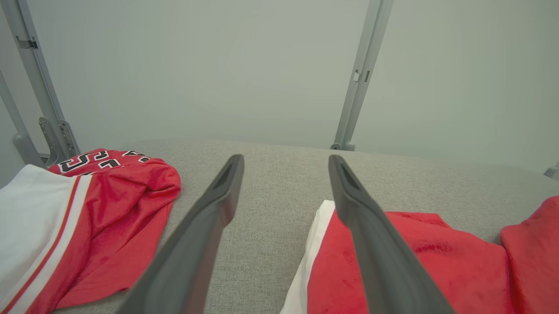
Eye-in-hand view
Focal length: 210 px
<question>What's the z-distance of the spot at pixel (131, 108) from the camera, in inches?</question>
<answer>28 inches.</answer>
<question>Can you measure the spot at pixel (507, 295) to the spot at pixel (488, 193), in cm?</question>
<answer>26 centimetres.</answer>
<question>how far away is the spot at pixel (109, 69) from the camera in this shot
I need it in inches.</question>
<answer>25 inches.</answer>
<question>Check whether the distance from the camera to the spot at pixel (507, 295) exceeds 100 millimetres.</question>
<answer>Yes.</answer>
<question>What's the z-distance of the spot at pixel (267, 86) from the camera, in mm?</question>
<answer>685 millimetres.</answer>
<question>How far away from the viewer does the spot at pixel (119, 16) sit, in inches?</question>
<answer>23 inches.</answer>
